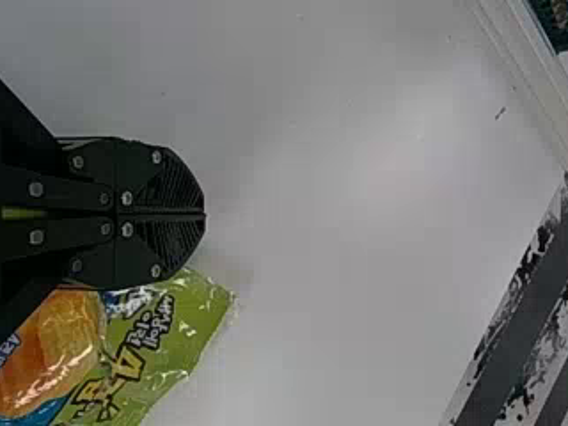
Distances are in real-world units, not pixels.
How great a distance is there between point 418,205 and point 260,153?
144 millimetres

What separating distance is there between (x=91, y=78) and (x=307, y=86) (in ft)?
0.403

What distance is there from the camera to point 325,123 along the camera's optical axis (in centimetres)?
26.1

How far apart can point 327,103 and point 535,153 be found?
255 mm

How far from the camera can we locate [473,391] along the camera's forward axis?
1.684 metres

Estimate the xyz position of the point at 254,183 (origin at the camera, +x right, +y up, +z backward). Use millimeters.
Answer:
(-18, 19, -246)

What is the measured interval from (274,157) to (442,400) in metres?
0.303

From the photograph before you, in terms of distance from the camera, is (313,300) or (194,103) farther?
(313,300)

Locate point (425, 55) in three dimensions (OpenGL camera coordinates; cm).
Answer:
(10.9, 12.2, -28.8)

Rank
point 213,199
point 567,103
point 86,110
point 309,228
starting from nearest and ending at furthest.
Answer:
point 86,110, point 213,199, point 309,228, point 567,103

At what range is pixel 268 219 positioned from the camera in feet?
0.836

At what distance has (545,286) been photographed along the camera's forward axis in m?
1.817

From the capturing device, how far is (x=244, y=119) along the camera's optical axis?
0.237 metres

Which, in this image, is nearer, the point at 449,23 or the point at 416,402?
the point at 449,23

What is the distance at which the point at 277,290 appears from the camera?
266 mm

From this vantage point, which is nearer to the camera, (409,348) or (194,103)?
(194,103)

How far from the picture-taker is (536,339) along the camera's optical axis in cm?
186.3

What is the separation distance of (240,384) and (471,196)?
0.250m

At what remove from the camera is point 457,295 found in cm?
35.1

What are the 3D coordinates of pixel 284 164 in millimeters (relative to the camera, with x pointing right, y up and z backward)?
(1, 32, -253)

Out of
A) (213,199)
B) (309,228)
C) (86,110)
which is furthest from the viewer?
(309,228)

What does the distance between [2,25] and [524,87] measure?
377 millimetres

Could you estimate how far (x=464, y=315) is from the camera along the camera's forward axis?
36.1cm
